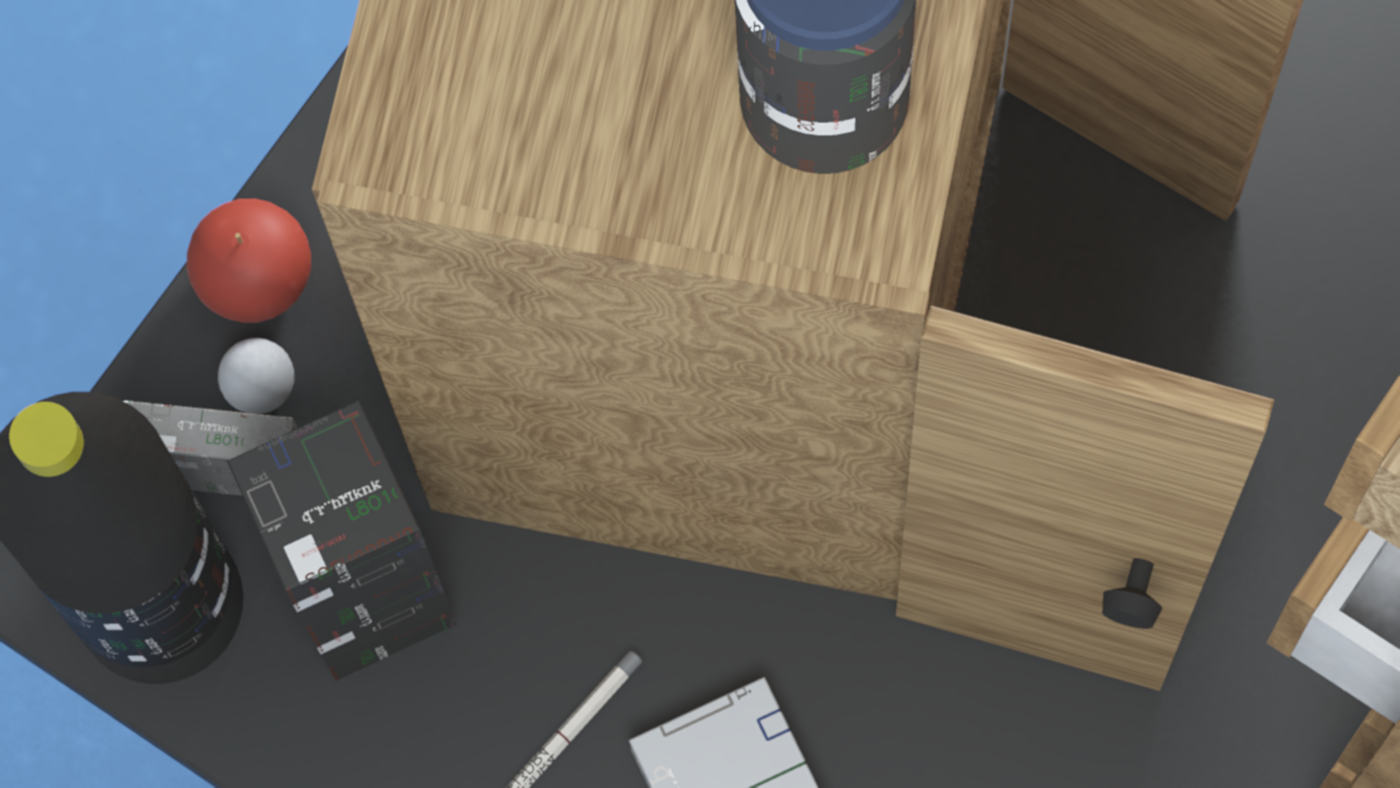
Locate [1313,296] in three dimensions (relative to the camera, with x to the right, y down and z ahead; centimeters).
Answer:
(32.6, -5.2, 199.4)

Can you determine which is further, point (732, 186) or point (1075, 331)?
point (1075, 331)

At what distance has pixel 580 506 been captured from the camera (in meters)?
1.90

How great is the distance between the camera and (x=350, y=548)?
69.56 inches

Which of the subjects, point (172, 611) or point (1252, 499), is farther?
point (1252, 499)

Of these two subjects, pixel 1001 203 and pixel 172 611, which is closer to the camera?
pixel 172 611

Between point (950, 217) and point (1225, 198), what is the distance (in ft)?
0.90

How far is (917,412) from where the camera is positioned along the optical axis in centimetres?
159.4

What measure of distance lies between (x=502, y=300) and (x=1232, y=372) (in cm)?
53.3

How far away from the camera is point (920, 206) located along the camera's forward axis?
151.2 centimetres

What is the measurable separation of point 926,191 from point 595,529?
1.564 ft

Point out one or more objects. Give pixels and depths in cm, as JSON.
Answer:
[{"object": "box", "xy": [343, 540], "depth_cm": 176.8}]

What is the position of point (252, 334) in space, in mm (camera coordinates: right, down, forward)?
(-239, -32, 2005)

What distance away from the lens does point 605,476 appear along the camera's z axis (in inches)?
72.30

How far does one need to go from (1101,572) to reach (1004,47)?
0.35 meters

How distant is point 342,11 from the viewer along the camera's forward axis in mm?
2955

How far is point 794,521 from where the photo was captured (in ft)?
6.05

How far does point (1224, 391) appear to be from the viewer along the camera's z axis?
148.5cm
